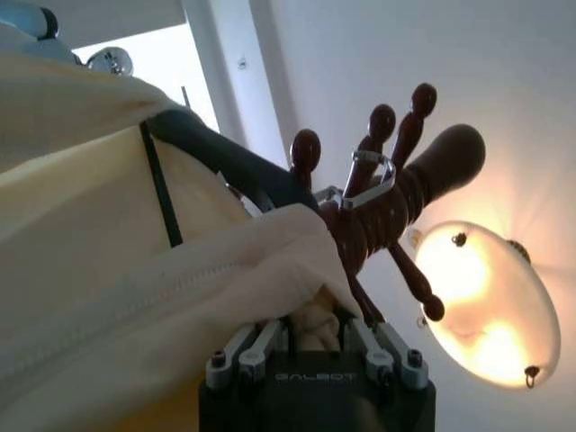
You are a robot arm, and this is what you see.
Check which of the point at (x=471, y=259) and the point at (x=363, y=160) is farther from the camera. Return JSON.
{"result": "point at (x=471, y=259)"}

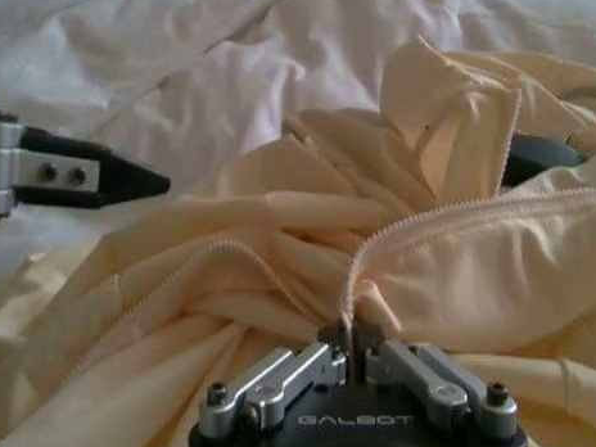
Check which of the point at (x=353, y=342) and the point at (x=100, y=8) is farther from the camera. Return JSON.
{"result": "point at (x=100, y=8)"}

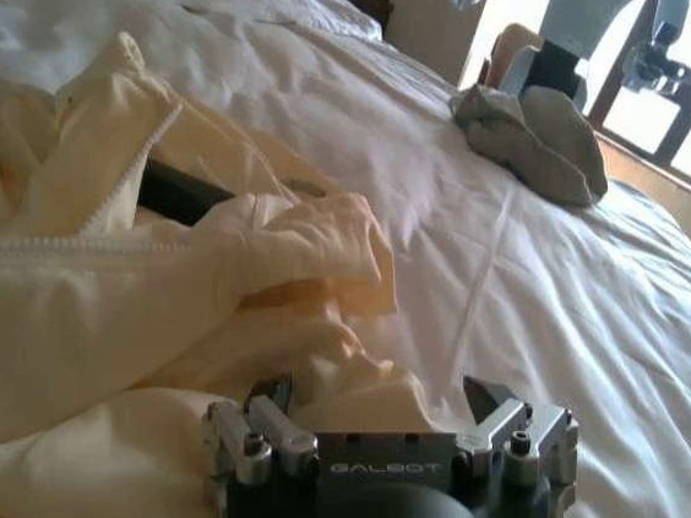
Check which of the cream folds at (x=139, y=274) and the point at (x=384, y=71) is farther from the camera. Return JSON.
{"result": "point at (x=384, y=71)"}

